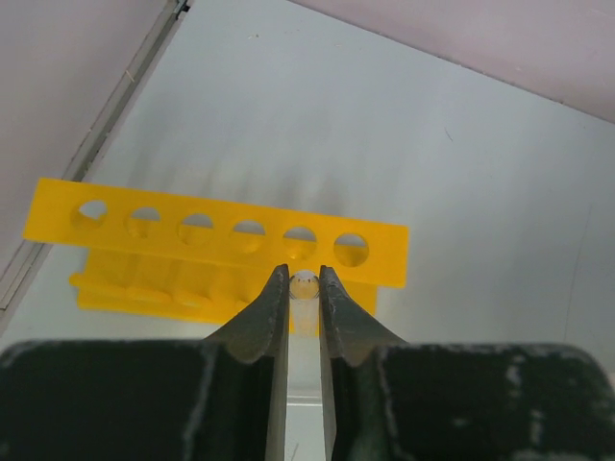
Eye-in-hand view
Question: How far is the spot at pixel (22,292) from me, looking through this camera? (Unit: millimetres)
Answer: 295 millimetres

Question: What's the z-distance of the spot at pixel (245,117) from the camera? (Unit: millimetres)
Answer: 342 millimetres

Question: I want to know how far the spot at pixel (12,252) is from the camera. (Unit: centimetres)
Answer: 31.4 centimetres

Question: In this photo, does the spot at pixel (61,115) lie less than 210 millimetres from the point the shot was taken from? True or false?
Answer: False

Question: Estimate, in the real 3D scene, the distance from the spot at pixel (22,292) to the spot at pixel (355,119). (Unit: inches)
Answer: 12.4 inches

